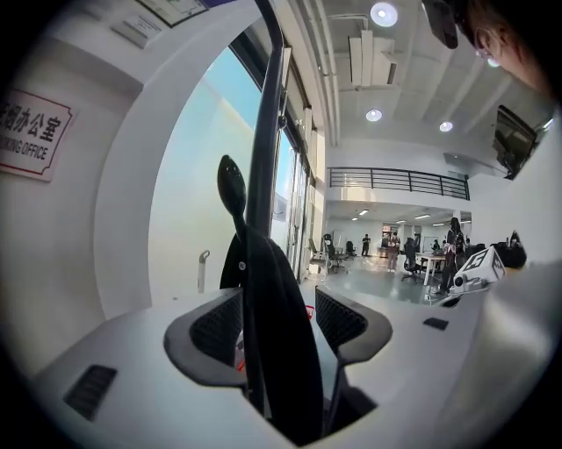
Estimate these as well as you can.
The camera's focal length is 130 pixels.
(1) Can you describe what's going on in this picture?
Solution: A fisheye view from a gripper shows a black spoon held upright between its dark jaws, with a bright, high-ceilinged office and a few people in the background.
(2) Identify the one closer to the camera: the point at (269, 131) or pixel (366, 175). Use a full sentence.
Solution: Of the point at (269, 131) and pixel (366, 175), the lower depth value goes to the point at (269, 131).
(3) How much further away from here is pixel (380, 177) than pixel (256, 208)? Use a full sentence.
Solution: How much farther pixel (380, 177) is than pixel (256, 208) from the camera: 392.6 centimeters.
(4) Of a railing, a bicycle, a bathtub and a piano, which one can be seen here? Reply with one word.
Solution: Railing
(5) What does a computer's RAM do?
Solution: Holds data temporarily while in use
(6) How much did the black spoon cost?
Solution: The photo doesn't show a price, so I can't tell what the spoon cost.
